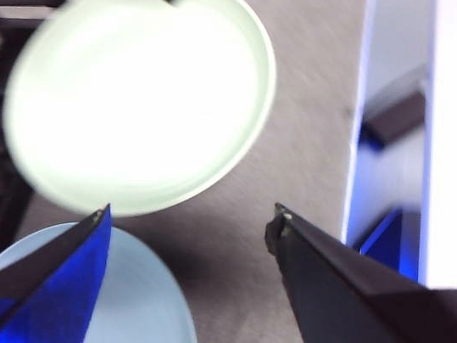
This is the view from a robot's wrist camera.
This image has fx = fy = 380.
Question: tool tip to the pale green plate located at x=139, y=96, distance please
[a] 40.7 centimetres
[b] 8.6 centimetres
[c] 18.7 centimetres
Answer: [c]

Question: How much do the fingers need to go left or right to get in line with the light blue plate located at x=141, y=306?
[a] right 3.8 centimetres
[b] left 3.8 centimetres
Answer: [b]

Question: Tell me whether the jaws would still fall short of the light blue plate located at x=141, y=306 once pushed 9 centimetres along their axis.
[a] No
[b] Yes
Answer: [b]

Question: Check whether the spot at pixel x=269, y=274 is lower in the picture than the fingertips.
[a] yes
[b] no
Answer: [a]

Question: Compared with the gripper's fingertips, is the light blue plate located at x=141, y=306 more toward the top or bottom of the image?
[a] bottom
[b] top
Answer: [a]

